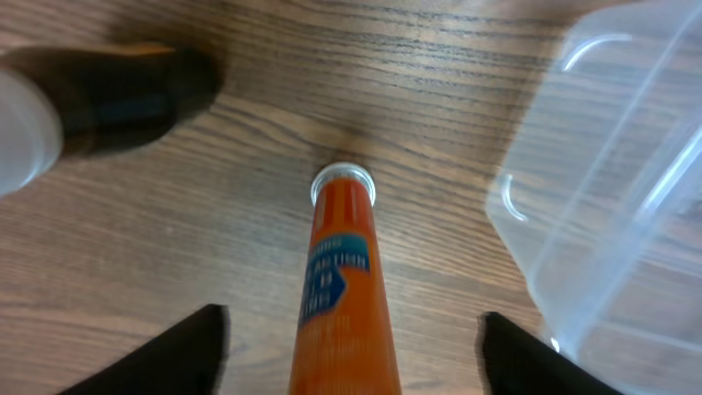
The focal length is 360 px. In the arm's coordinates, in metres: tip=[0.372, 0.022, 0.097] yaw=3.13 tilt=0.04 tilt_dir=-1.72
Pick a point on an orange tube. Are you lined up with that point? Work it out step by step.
Orange tube: pixel (344, 363)
Where the gripper would land: (348, 324)
Gap right in the image ≈ 0.000 m
Gap up in the image ≈ 0.003 m
Image right, in the arm's axes = (cos(yaw), sin(yaw)) = (cos(3.13), sin(3.13)) = (-1.000, 0.012)
Image up, in the arm's axes = (-sin(yaw), cos(yaw)) = (-0.012, -1.000)
Move = gap right × image right + gap up × image up = 0.000 × (-1.000, 0.012) + 0.003 × (-0.012, -1.000) = (0.000, -0.003) m
Target = tip + move = (0.372, 0.022) + (0.000, -0.003) = (0.372, 0.019) m
Length of the move = √(0.000² + (-0.003)²) = 0.003 m
Lined up (within 0.02 m)? 0.003 < 0.02, so yes
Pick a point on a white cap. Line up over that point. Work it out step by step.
White cap: pixel (30, 121)
Where the gripper would land: (348, 324)
Gap right in the image ≈ -0.070 m
Gap up in the image ≈ 0.053 m
Image right, in the arm's axes = (cos(yaw), sin(yaw)) = (cos(3.13), sin(3.13)) = (-1.000, 0.012)
Image up, in the arm's axes = (-sin(yaw), cos(yaw)) = (-0.012, -1.000)
Move = gap right × image right + gap up × image up = -0.070 × (-1.000, 0.012) + 0.053 × (-0.012, -1.000) = (0.069, -0.054) m
Target = tip + move = (0.372, 0.022) + (0.069, -0.054) = (0.441, -0.032) m
Length of the move = √(0.069² + (-0.054)²) = 0.088 m
Lined up to begin with (within 0.02 m)? 0.088 ≥ 0.02, so no
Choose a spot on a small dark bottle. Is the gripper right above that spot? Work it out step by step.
Small dark bottle: pixel (93, 100)
Where the gripper would land: (348, 324)
Gap right in the image ≈ -0.069 m
Gap up in the image ≈ 0.055 m
Image right, in the arm's axes = (cos(yaw), sin(yaw)) = (cos(3.13), sin(3.13)) = (-1.000, 0.012)
Image up, in the arm's axes = (-sin(yaw), cos(yaw)) = (-0.012, -1.000)
Move = gap right × image right + gap up × image up = -0.069 × (-1.000, 0.012) + 0.055 × (-0.012, -1.000) = (0.068, -0.056) m
Target = tip + move = (0.372, 0.022) + (0.068, -0.056) = (0.440, -0.034) m
Length of the move = √(0.068² + (-0.056)²) = 0.088 m
Lined up (within 0.02 m)? 0.088 ≥ 0.02, so no
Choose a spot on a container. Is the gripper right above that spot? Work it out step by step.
Container: pixel (593, 207)
Where the gripper would land: (348, 324)
Gap right in the image ≈ 0.137 m
Gap up in the image ≈ -0.013 m (as if seen from straight overhead; perspective puts the point's pixel above the landing spot)
Image right, in the arm's axes = (cos(yaw), sin(yaw)) = (cos(3.13), sin(3.13)) = (-1.000, 0.012)
Image up, in the arm's axes = (-sin(yaw), cos(yaw)) = (-0.012, -1.000)
Move = gap right × image right + gap up × image up = 0.137 × (-1.000, 0.012) + (-0.013) × (-0.012, -1.000) = (-0.137, 0.015) m
Target = tip + move = (0.372, 0.022) + (-0.137, 0.015) = (0.235, 0.037) m
Length of the move = √((-0.137)² + 0.015²) = 0.138 m
Lined up (within 0.02 m)? 0.138 ≥ 0.02, so no
